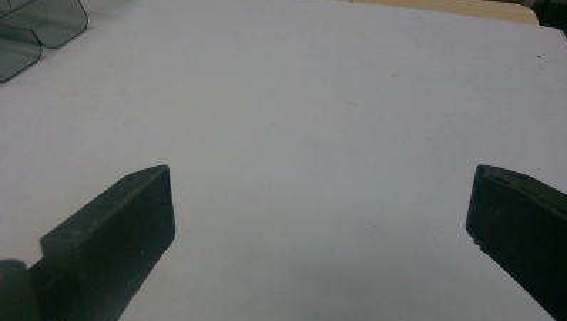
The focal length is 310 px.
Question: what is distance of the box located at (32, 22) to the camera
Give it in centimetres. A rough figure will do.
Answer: about 29 cm

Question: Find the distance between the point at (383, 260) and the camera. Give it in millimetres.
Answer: about 153 mm

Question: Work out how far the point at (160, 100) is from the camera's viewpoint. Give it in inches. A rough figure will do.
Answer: about 10 in

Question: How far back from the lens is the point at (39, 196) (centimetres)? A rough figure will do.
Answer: about 20 cm

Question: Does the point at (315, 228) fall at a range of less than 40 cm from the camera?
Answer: yep

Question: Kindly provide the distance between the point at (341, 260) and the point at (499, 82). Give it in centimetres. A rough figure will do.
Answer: about 19 cm

